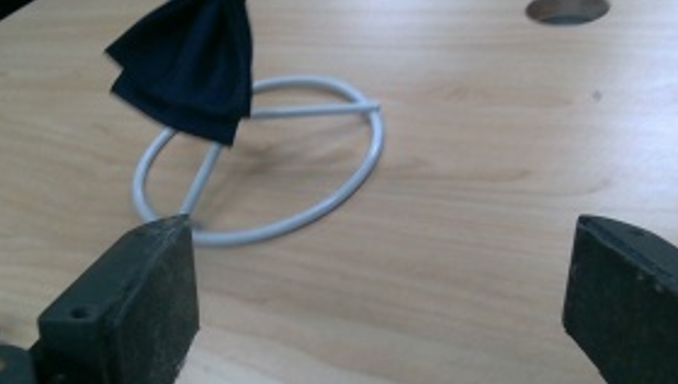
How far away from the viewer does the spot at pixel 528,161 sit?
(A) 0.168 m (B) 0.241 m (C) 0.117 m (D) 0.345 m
(B)
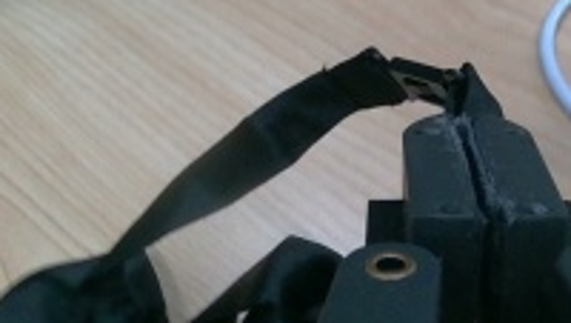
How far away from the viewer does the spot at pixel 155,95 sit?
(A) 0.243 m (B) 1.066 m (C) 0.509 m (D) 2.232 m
(A)
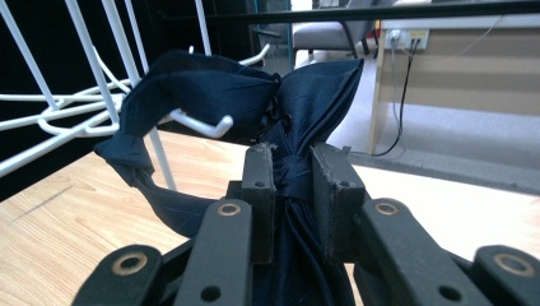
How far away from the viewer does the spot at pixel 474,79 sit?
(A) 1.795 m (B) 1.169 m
(B)
